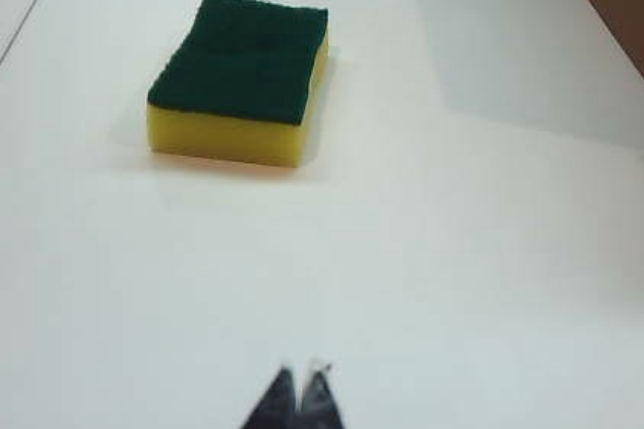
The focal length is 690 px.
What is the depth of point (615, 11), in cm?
44.4
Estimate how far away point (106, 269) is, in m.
0.266
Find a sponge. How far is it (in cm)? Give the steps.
Location: (229, 96)
Edge pixels: (164, 69), (312, 90)
Size in the image = √((312 − 164)² + (90 − 69)²) = 149 px
Real size ≈ 7.0 cm
Distance from the camera = focal length × real size / size in the image = 690 × 7.0 / 149 = 32.4 cm
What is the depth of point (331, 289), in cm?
26.7
